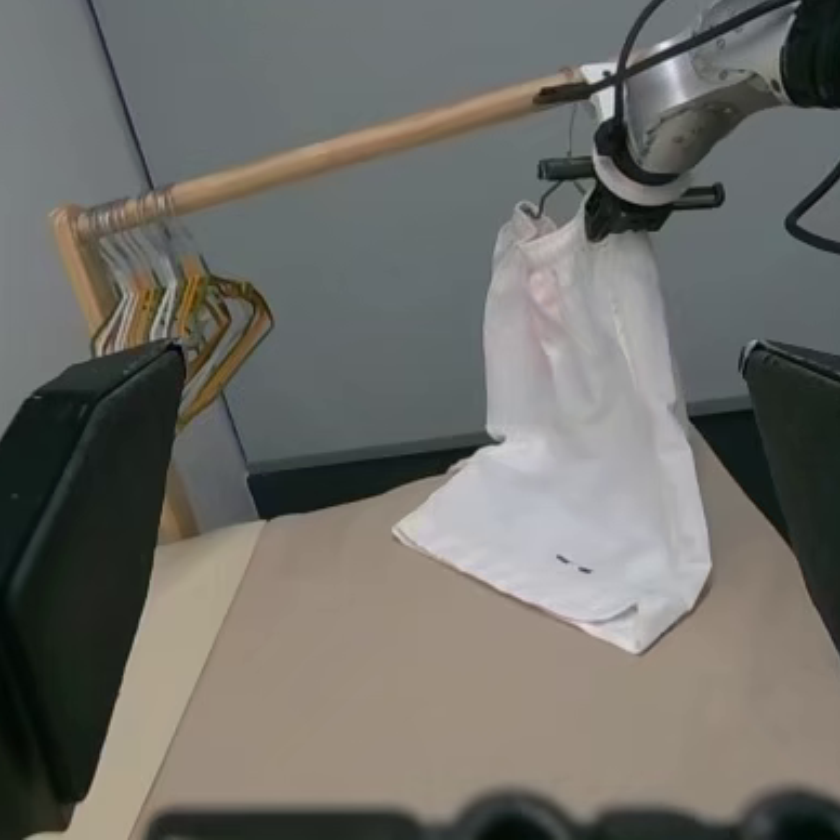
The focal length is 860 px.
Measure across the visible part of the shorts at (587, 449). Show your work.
True size ~ 24.9 cm
Endpoints: (533, 605), (655, 260)
Size in pixels = sqrt((655 - 533)**2 + (605 - 260)**2) = 366 px
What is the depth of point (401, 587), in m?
0.612
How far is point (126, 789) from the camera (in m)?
0.478
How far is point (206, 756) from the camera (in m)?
0.488
